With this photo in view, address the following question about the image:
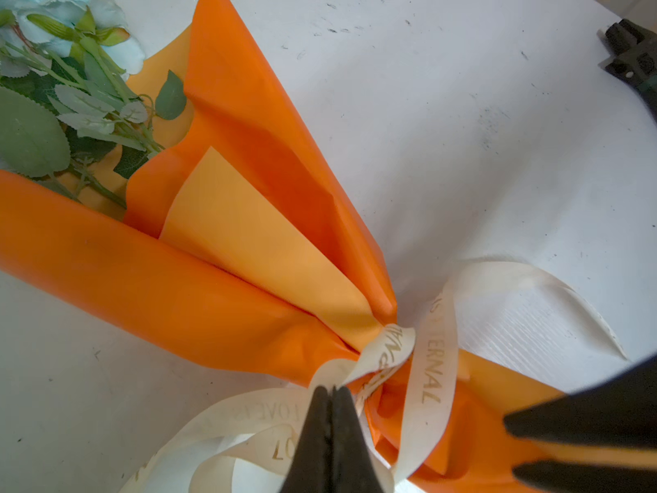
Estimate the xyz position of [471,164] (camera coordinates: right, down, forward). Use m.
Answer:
(0.139, -0.075, 0.264)

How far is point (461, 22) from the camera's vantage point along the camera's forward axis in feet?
1.073

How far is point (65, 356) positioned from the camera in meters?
0.190

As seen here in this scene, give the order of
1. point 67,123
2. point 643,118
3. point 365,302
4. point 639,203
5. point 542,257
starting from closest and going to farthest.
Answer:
point 365,302 → point 67,123 → point 542,257 → point 639,203 → point 643,118

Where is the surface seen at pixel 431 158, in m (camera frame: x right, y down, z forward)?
(0.099, -0.079, 0.263)

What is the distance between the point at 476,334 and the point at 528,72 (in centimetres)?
29.1

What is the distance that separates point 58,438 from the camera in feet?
0.578

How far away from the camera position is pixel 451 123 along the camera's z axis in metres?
0.278

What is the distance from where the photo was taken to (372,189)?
0.810 feet

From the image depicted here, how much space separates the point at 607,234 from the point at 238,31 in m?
0.347

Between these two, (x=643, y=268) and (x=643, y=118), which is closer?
(x=643, y=268)

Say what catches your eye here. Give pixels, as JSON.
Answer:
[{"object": "cream ribbon", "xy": [431, 375]}]

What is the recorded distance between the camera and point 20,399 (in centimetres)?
18.1

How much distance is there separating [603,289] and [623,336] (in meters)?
0.037

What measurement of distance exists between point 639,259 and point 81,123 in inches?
18.72

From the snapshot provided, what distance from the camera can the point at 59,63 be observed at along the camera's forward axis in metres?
0.225

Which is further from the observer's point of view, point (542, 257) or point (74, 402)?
point (542, 257)

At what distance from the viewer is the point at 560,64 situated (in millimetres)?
319
